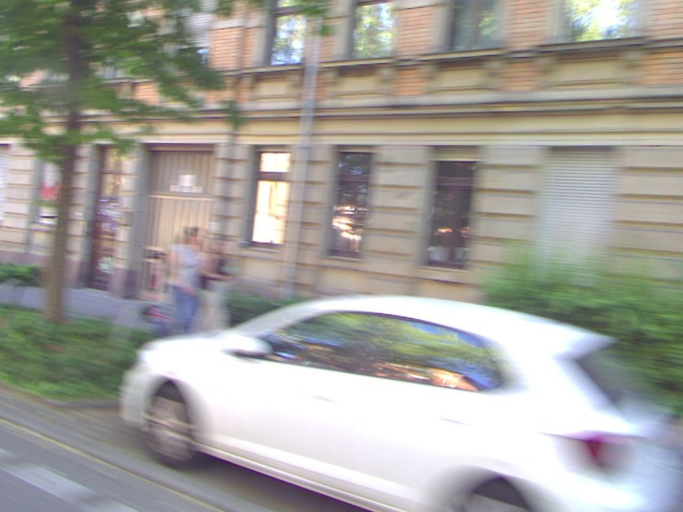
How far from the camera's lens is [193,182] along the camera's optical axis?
14.4 metres

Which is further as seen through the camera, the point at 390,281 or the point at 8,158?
the point at 8,158

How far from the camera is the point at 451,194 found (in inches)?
535

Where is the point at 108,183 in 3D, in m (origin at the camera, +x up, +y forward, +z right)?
(1.81, 16.42, -6.01)

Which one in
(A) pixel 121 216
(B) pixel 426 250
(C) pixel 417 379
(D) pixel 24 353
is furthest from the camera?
(A) pixel 121 216

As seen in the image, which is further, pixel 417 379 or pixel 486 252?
pixel 486 252

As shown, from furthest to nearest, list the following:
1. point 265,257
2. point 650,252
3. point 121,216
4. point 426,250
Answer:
point 121,216 > point 265,257 > point 426,250 > point 650,252

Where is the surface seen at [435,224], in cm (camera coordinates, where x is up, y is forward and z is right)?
(61, 1302, 192)

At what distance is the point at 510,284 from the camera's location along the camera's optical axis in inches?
347

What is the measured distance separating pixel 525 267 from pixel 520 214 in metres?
1.65

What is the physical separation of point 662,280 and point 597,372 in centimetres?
609

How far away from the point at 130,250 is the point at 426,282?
7.41 meters

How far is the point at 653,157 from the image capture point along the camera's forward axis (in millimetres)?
9280

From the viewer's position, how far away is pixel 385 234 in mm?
11460

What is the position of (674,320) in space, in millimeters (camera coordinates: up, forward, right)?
(-754, 7625, 4010)

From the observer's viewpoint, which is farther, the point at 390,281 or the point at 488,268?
the point at 390,281

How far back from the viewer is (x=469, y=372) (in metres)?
3.67

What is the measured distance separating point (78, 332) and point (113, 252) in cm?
899

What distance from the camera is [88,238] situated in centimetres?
1594

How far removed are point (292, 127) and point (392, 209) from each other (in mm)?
2822

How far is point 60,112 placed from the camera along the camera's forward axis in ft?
26.9

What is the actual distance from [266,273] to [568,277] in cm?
591

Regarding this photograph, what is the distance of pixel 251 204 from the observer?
13.4 metres
